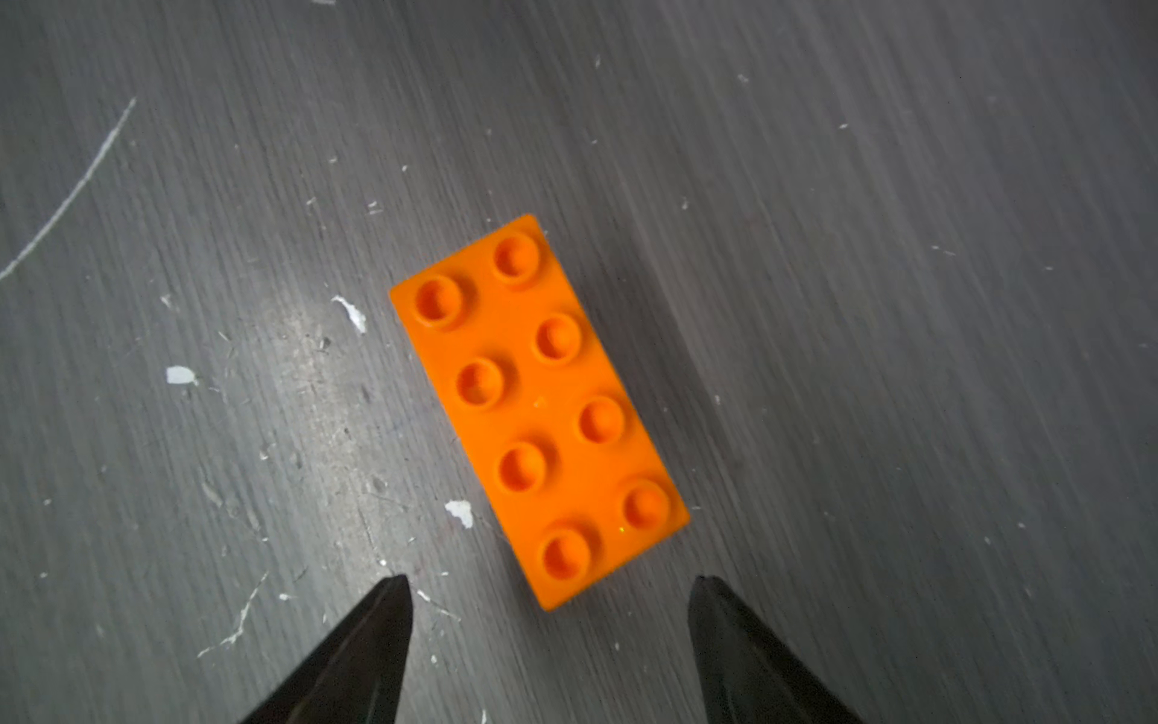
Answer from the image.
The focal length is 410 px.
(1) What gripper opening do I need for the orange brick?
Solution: around 3.1 cm
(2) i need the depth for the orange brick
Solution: around 7.6 cm
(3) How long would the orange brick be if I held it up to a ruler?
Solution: around 6.3 cm
